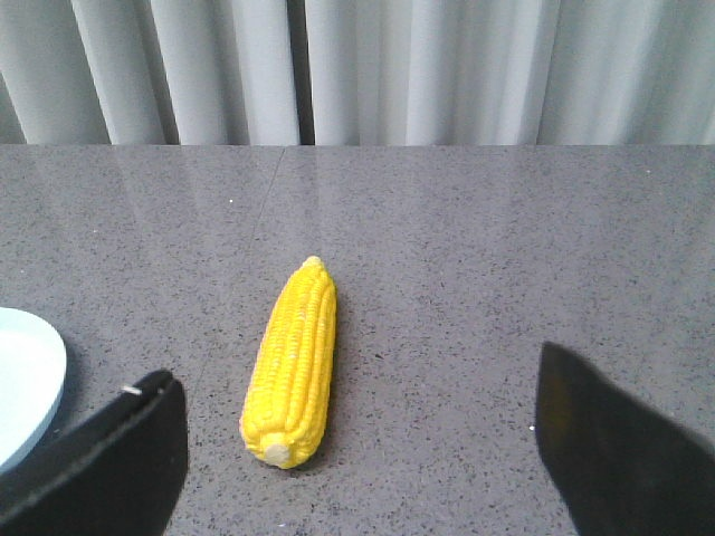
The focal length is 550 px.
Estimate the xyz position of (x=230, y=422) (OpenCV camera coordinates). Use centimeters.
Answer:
(-7.9, 10.7, 35.3)

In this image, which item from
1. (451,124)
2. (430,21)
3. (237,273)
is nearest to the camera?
(237,273)

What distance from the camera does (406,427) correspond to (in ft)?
1.14

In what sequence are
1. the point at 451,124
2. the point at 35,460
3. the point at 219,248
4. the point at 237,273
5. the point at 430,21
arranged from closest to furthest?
the point at 35,460 < the point at 237,273 < the point at 219,248 < the point at 430,21 < the point at 451,124

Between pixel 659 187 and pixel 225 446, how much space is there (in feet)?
1.68

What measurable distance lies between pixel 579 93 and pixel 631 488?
670 millimetres

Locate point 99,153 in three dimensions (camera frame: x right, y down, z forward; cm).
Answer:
(-31.5, -12.6, 68.7)

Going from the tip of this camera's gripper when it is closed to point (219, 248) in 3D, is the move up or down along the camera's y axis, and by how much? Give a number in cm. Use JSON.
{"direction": "up", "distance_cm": 3.8}

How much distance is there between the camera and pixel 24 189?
2.021ft

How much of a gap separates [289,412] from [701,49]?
2.058ft

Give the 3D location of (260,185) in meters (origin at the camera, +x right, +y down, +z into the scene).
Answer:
(-0.104, -0.077, 0.613)

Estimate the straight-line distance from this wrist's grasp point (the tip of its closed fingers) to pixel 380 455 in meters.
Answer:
0.23

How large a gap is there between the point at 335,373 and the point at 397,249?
0.522 feet

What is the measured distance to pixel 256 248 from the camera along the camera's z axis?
0.51m

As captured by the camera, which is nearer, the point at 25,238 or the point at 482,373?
the point at 482,373

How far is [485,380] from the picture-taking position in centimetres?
37.7

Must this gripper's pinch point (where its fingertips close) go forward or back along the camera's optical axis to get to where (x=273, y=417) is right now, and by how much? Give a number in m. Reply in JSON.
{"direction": "forward", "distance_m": 0.184}

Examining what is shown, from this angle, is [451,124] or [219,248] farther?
[451,124]

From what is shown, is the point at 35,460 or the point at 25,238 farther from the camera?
the point at 25,238

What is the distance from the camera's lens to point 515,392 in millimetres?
367

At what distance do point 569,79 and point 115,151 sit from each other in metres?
0.56

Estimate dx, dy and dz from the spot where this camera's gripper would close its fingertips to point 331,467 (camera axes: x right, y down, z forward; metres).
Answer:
(-0.016, 0.093, 0.209)

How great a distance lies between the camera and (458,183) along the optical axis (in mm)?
606

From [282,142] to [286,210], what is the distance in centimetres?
17.0

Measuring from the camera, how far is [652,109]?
0.68 m

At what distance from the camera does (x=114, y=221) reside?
1.826ft

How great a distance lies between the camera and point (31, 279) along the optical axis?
47.9 centimetres
